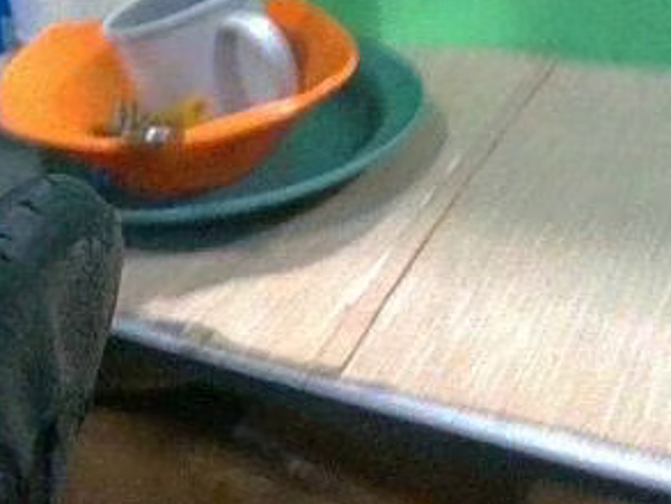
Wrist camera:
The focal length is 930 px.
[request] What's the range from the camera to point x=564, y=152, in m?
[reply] 0.490 m.
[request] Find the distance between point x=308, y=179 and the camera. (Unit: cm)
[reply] 41.7 cm.
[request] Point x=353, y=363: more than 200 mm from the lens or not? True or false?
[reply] True.
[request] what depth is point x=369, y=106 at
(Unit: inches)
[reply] 19.8 in.
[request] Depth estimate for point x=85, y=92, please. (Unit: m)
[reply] 0.508 m.
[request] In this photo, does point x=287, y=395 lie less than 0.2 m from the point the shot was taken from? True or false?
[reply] False.
